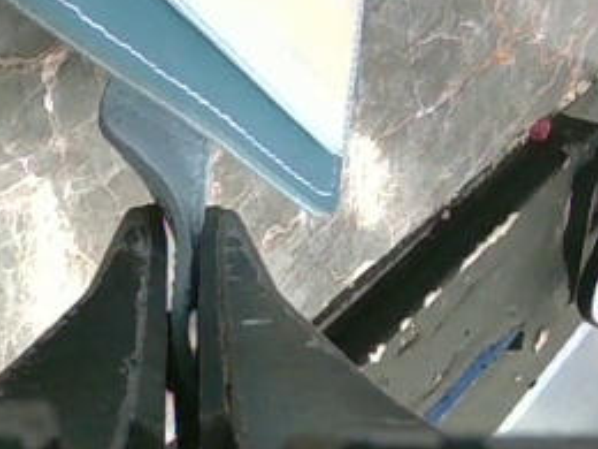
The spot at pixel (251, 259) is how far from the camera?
Roughly 123 millimeters.
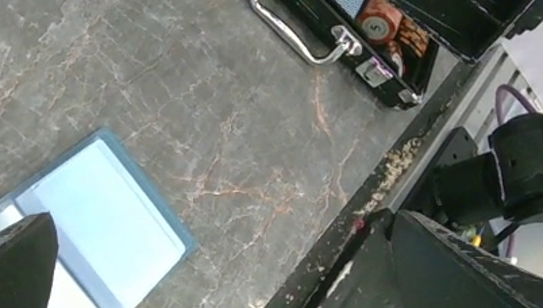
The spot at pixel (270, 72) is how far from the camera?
Roughly 514 millimeters.
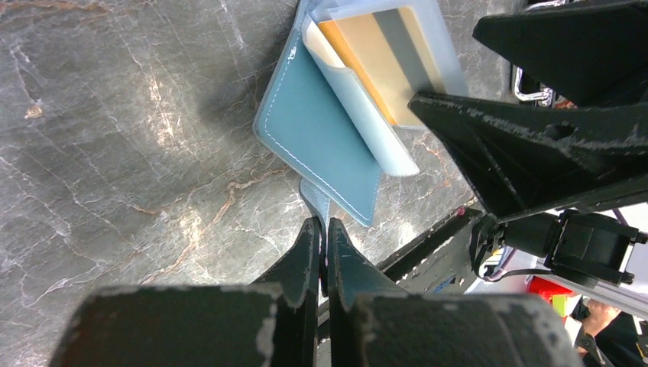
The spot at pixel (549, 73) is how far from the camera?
Roughly 190 millimeters.
